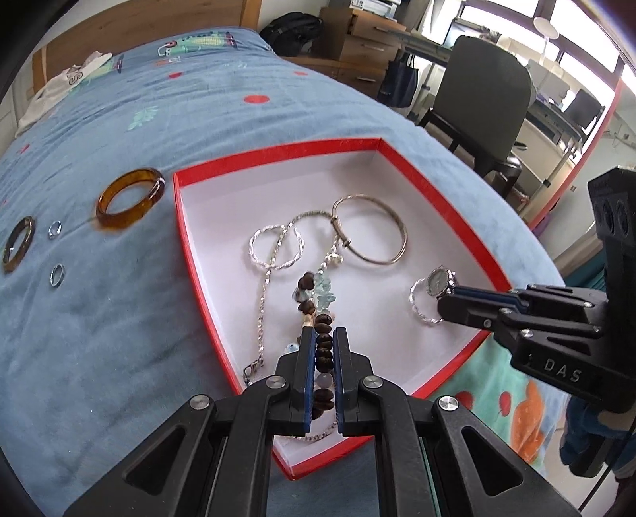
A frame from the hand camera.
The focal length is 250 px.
Input: Which one is deeper in the image, the red-rimmed white box at x=181, y=223 or the silver watch at x=437, y=280?
Output: The silver watch
Input: How much distance separates the camera from the chair at x=485, y=92?
Output: Roughly 56.6 cm
Input: How much distance separates the camera from pixel x=252, y=436?
Output: Roughly 5.3 cm
Input: Compute the depth of pixel x=340, y=339 in camera coordinates.
Output: Roughly 10.6 cm
Input: Depth of pixel x=519, y=337 from the viewer?
Output: Roughly 8.1 cm
Input: What is the distance between the camera and pixel x=169, y=398?
Output: Roughly 10.3 cm
